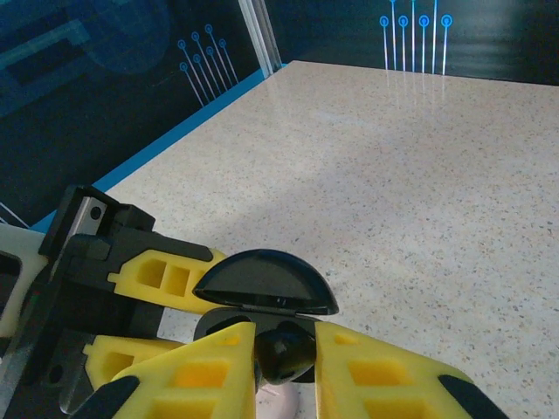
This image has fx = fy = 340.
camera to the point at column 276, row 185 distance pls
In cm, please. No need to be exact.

49 cm

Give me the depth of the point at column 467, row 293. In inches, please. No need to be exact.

12 in

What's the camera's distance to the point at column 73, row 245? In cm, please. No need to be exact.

13 cm

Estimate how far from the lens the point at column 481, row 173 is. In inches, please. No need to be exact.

16 in

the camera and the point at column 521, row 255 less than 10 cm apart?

no

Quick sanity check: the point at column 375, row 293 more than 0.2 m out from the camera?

yes

